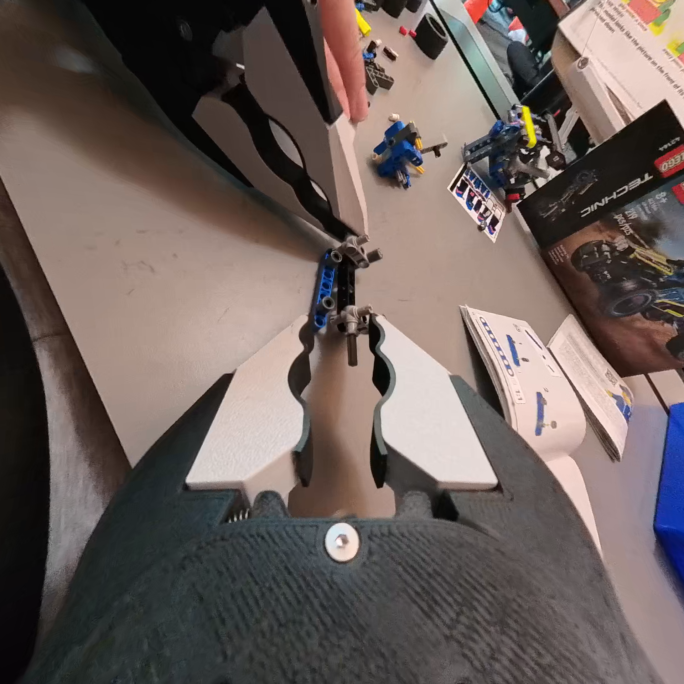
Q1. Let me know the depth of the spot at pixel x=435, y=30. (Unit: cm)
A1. Depth: 36.8 cm.

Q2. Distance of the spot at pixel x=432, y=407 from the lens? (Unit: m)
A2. Somewhere near 0.081 m.

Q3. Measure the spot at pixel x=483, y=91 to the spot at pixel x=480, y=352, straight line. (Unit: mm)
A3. About 494 mm apart.

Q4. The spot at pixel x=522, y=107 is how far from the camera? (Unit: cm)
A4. Depth: 31.2 cm.

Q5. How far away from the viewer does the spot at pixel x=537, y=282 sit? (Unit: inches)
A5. The depth is 13.3 in.

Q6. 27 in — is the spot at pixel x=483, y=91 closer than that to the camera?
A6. Yes

